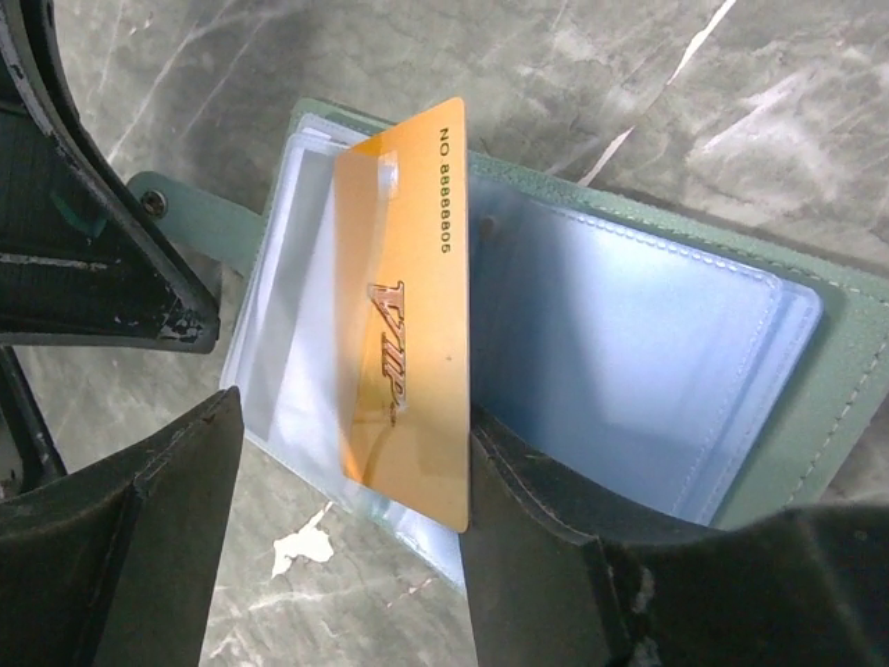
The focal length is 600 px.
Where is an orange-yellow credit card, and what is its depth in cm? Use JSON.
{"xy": [400, 174], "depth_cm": 13.0}
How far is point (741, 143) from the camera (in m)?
0.114
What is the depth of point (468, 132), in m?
0.151
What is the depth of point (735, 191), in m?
0.115
